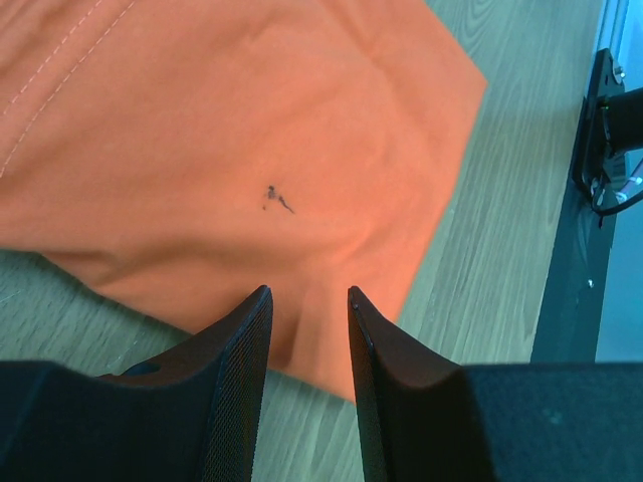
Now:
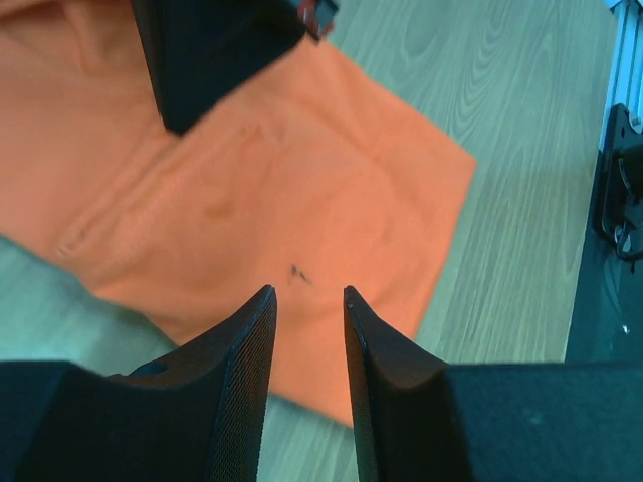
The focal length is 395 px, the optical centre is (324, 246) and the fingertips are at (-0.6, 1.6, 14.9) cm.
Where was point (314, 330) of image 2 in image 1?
[295, 273]
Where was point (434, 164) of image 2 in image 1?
[444, 76]
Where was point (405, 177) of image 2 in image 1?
[410, 88]
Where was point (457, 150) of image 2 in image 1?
[468, 63]
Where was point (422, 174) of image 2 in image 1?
[430, 87]
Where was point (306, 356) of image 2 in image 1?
[285, 308]
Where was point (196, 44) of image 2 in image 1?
out of view
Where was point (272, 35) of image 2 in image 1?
out of view
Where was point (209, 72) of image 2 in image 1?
out of view
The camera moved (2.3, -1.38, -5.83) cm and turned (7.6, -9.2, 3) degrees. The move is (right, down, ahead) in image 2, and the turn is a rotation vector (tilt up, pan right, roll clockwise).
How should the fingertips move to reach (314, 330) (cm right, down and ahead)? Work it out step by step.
Match in image 1: (295, 273)
Lens distortion: small
Corrected for the turn = (295, 273) rotated by (-7.6, 9.2, -3) degrees = (362, 326)
Shift in x = 362 - 314 = 48 px
Pixels from centre = 362 - 324 = 38 px
Depth = (focal length * move right - pixels from centre * move ahead) / shift = (395 * 2.3 - 38 * (-5.83)) / 48 = (908.5 - (-221.54)) / 48 = 1130.04 / 48 = 23.5 cm
Right of the camera = (x - centre x) * depth / focal length = (314 - 324) * 23.5 / 395 = -0.6 cm
Down from the camera = (y - centre y) * depth / focal length = (330 - 246) * 23.5 / 395 = 5.0 cm
Offset = (right, down, depth) - fingertips = (-0.6, 5.0, 23.5) - (-0.6, 1.6, 14.9) = (0.0, 3.4, 8.6) cm
Between the fingers? no
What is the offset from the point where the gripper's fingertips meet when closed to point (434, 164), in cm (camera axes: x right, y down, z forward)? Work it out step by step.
Match in image 1: (444, 76)
Lens distortion: small
Corrected for the turn = (444, 76) rotated by (-7.6, 9.2, -3) degrees = (501, 119)
Shift in x = 501 - 434 = 67 px
Pixels from centre = 501 - 324 = 177 px
Depth = (focal length * move right - pixels from centre * move ahead) / shift = (395 * 2.3 - 177 * (-5.83)) / 67 = (908.5 - (-1031.91)) / 67 = 1940.41 / 67 = 29.0 cm
Right of the camera = (x - centre x) * depth / focal length = (434 - 324) * 29.0 / 395 = 8.1 cm
Down from the camera = (y - centre y) * depth / focal length = (164 - 246) * 29.0 / 395 = -6.0 cm
Offset = (right, down, depth) - fingertips = (8.1, -6.0, 29.0) - (-0.6, 1.6, 14.9) = (8.7, -7.6, 14.1) cm
Between the fingers? no
